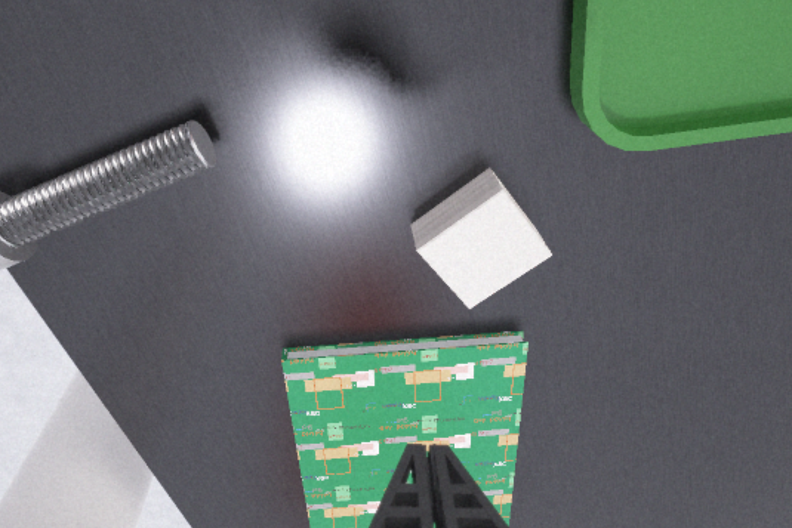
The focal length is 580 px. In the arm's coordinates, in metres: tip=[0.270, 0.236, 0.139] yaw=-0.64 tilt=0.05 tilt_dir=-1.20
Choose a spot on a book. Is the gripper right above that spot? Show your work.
Book: pixel (394, 408)
Where the gripper would land: (386, 202)
Offset right in the picture ≈ 0.009 m
Offset up in the picture ≈ -0.116 m
Picture right, in the arm's axes = (cos(yaw), sin(yaw)) = (cos(-0.64), sin(-0.64)) = (0.802, -0.597)
Picture up, in the arm's axes = (-sin(yaw), cos(yaw)) = (0.597, 0.802)
Move = offset right · picture right + offset up · picture up = 0.009 · (0.802, -0.597) + (-0.116) · (0.597, 0.802) = (-0.062, -0.098) m
Target = tip + move = (0.270, 0.236) + (-0.062, -0.098) = (0.208, 0.138) m
Distance to move = √((-0.062)² + (-0.098)²) = 0.116 m
Lined up (within 0.02 m)? 0.116 ≥ 0.02, so no
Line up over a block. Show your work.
Block: pixel (478, 240)
Where the gripper would land: (386, 202)
Offset right in the picture ≈ 0.037 m
Offset up in the picture ≈ -0.005 m
Picture right, in the arm's axes = (cos(yaw), sin(yaw)) = (cos(-0.64), sin(-0.64)) = (0.802, -0.597)
Picture up, in the arm's axes = (-sin(yaw), cos(yaw)) = (0.597, 0.802)
Move = offset right · picture right + offset up · picture up = 0.037 · (0.802, -0.597) + (-0.005) · (0.597, 0.802) = (0.027, -0.026) m
Target = tip + move = (0.270, 0.236) + (0.027, -0.026) = (0.297, 0.210) m
Distance to move = √(0.027² + (-0.026)²) = 0.037 m
Lined up already (within 0.02 m)? 0.037 ≥ 0.02, so no
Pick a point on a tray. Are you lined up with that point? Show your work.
Tray: pixel (709, 21)
Where the gripper would land: (386, 202)
Offset right in the picture ≈ 0.120 m
Offset up in the picture ≈ 0.081 m
Picture right, in the arm's axes = (cos(yaw), sin(yaw)) = (cos(-0.64), sin(-0.64)) = (0.802, -0.597)
Picture up, in the arm's axes = (-sin(yaw), cos(yaw)) = (0.597, 0.802)
Move = offset right · picture right + offset up · picture up = 0.120 · (0.802, -0.597) + 0.081 · (0.597, 0.802) = (0.145, -0.007) m
Target = tip + move = (0.270, 0.236) + (0.145, -0.007) = (0.415, 0.229) m
Distance to move = √(0.145² + (-0.007)²) = 0.145 m
Lined up (within 0.02 m)? 0.145 ≥ 0.02, so no
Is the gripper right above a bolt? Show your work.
Bolt: pixel (68, 198)
Where the gripper would land: (386, 202)
Offset right in the picture ≈ -0.125 m
Offset up in the picture ≈ 0.010 m
Picture right, in the arm's axes = (cos(yaw), sin(yaw)) = (cos(-0.64), sin(-0.64)) = (0.802, -0.597)
Picture up, in the arm's axes = (-sin(yaw), cos(yaw)) = (0.597, 0.802)
Move = offset right · picture right + offset up · picture up = -0.125 · (0.802, -0.597) + 0.010 · (0.597, 0.802) = (-0.094, 0.083) m
Target = tip + move = (0.270, 0.236) + (-0.094, 0.083) = (0.176, 0.319) m
Distance to move = √((-0.094)² + 0.083²) = 0.125 m
Lined up (within 0.02 m)? 0.125 ≥ 0.02, so no
